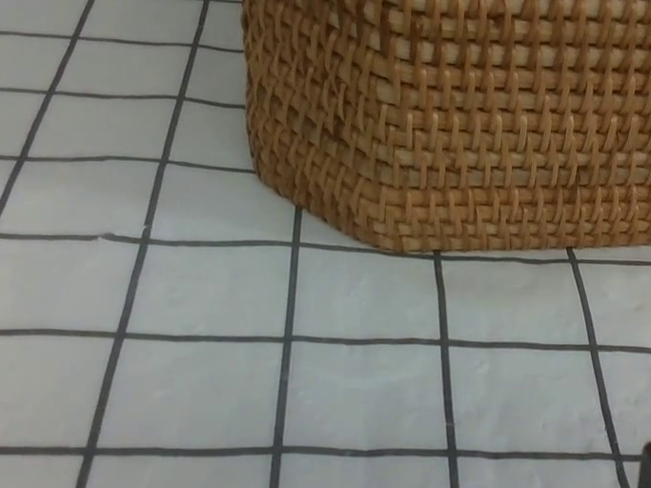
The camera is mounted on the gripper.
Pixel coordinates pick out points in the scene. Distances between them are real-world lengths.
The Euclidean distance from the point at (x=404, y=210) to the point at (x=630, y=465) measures 104 millimeters.
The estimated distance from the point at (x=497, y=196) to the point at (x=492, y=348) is 49 millimeters.
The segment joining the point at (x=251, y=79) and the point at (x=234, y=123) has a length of 47 millimeters.
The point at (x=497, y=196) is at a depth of 271 millimeters.
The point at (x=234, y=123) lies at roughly 334 millimeters from the camera.
